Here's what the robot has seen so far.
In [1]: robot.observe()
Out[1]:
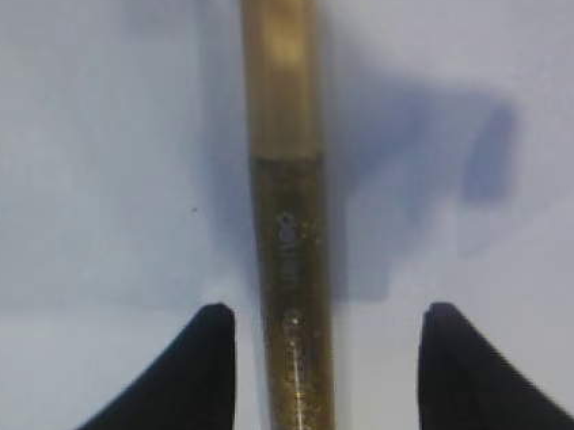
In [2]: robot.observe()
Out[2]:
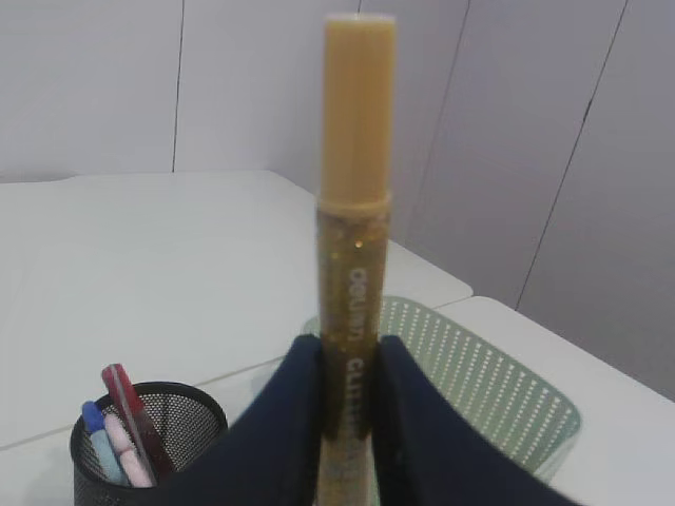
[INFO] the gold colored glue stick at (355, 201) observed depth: 0.090 m
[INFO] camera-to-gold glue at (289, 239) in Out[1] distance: 0.122 m
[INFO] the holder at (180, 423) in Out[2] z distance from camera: 0.336 m
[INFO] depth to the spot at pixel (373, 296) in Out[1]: 0.141 m
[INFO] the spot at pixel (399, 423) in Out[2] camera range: 0.083 m
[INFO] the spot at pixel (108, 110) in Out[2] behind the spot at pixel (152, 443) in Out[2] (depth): 0.602 m
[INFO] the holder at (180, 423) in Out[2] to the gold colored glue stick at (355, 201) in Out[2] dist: 0.296 m
